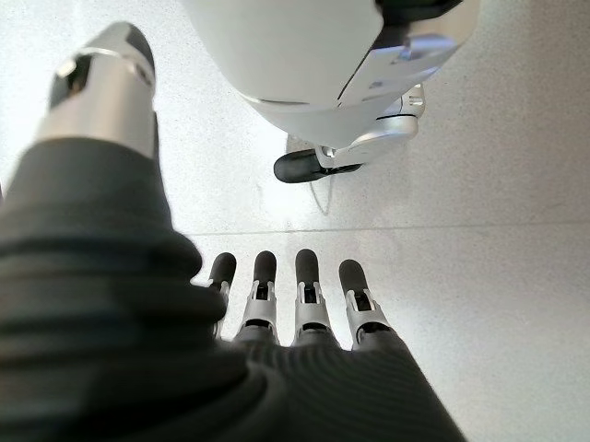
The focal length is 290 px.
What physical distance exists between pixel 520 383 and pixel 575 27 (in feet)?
1.541

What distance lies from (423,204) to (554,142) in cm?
18.5

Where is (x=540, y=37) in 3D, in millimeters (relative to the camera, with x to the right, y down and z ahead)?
(349, -219, 390)

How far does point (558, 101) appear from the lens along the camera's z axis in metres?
0.388

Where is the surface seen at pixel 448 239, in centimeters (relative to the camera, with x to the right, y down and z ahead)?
(23.1, 4.8, 39.2)

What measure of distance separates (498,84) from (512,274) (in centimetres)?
25.1

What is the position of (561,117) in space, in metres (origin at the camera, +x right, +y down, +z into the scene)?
(0.375, -0.113, 0.388)

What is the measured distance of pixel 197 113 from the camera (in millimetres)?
393

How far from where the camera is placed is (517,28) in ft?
1.290

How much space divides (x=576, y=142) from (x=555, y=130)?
0.034 meters

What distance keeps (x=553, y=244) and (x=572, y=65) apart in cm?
23.5

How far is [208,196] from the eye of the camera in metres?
0.398

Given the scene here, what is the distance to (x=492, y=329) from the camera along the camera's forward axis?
0.390 metres

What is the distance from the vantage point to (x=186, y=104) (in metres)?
0.392

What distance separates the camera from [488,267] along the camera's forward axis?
0.391m

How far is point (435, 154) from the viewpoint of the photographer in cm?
39.2

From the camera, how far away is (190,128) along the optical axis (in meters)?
0.393

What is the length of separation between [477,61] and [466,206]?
192mm
